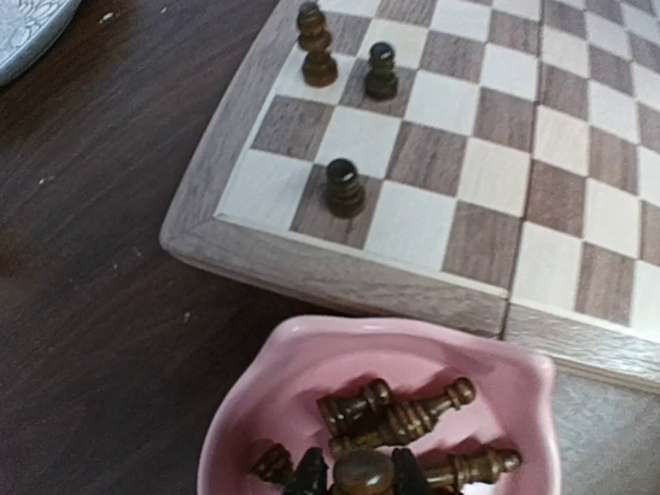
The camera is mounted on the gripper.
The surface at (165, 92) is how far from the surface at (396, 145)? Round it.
The surface at (396, 145) and the surface at (165, 92) are 6 inches apart.
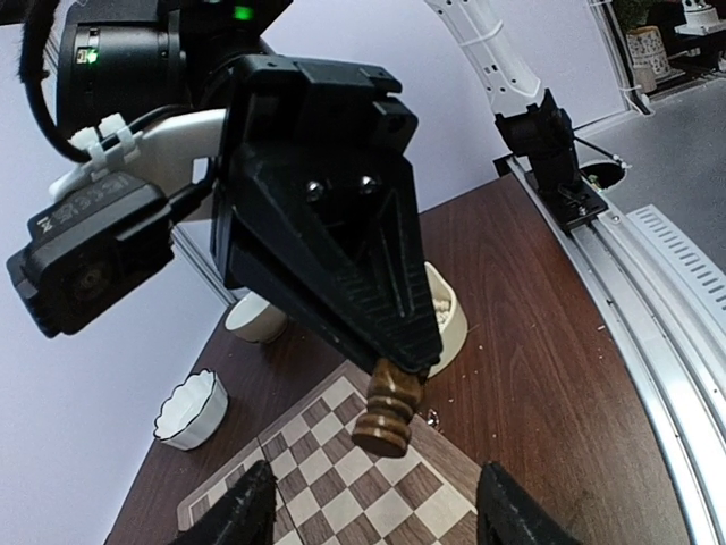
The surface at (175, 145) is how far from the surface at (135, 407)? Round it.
The surface at (135, 407) and the surface at (175, 145) are 26 inches apart.
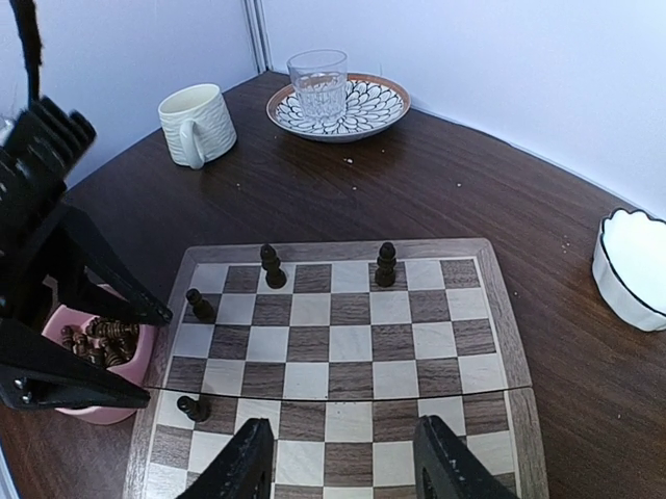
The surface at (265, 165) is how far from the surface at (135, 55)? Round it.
The surface at (135, 55) and the surface at (265, 165) are 14 inches apart.
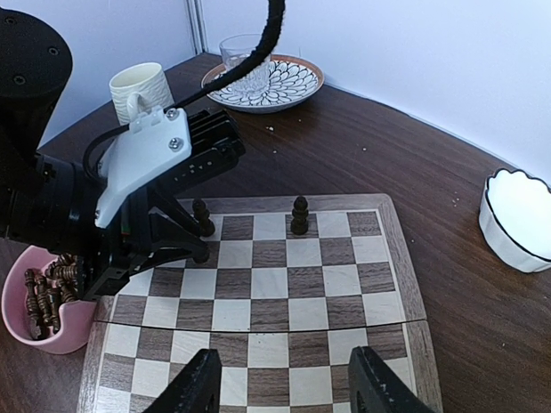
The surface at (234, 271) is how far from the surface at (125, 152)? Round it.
The surface at (125, 152) and the surface at (234, 271) are 6 inches apart.
